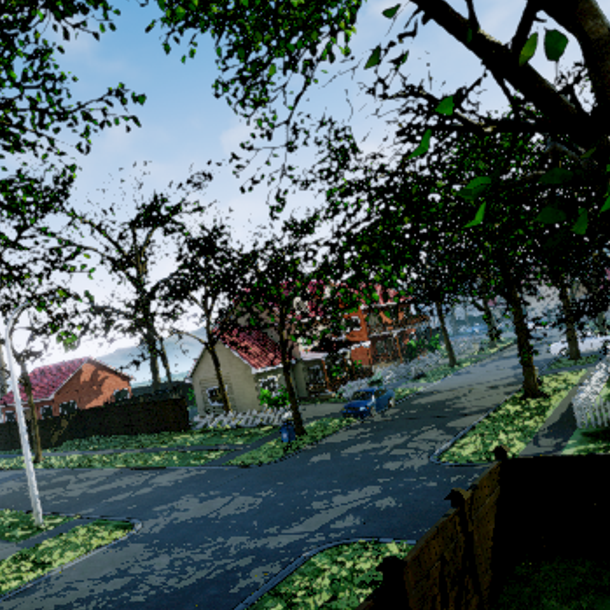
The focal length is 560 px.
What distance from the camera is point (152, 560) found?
1480 centimetres

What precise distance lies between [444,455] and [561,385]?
13.8 meters

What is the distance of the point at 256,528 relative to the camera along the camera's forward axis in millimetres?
16294

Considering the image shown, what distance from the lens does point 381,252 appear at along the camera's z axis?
11.6 meters

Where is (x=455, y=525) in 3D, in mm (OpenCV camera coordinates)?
(2329, 3567, 9365)

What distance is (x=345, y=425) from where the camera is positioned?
31493 millimetres

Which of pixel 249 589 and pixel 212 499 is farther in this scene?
pixel 212 499

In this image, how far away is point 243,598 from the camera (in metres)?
11.9

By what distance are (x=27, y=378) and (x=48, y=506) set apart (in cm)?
1632

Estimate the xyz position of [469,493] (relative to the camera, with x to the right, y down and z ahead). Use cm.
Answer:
(264, 317, 976)

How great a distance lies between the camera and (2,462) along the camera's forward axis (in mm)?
38400

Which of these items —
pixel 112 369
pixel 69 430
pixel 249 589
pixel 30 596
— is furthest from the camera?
pixel 112 369

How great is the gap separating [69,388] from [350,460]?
39.0 meters

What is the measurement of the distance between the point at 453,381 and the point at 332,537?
1143 inches

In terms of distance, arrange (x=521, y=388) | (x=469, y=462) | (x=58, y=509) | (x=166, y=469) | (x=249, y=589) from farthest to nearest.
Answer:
(x=521, y=388)
(x=166, y=469)
(x=58, y=509)
(x=469, y=462)
(x=249, y=589)

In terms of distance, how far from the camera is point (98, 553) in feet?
52.3

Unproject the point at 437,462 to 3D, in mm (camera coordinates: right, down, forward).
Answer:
(4561, 5693, 20842)

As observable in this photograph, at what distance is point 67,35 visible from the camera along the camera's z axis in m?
9.82

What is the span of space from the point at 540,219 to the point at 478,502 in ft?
29.0

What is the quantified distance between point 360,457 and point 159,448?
589 inches

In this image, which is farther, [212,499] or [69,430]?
[69,430]

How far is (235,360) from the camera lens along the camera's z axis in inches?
1580

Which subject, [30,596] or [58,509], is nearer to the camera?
[30,596]
